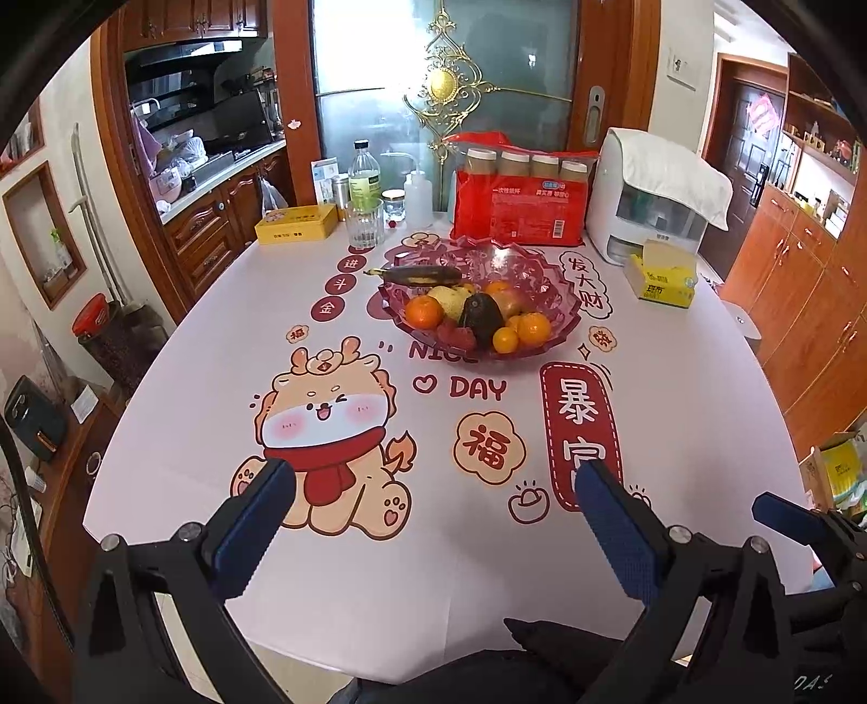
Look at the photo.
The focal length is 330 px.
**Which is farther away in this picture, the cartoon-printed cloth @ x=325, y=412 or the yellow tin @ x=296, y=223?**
The yellow tin

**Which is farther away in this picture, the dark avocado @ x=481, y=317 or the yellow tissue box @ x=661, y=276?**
The yellow tissue box

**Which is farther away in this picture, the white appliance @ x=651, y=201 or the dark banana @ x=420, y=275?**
The white appliance

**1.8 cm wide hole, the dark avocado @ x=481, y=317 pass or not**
No

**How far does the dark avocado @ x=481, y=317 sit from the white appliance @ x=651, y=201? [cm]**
47.9 cm

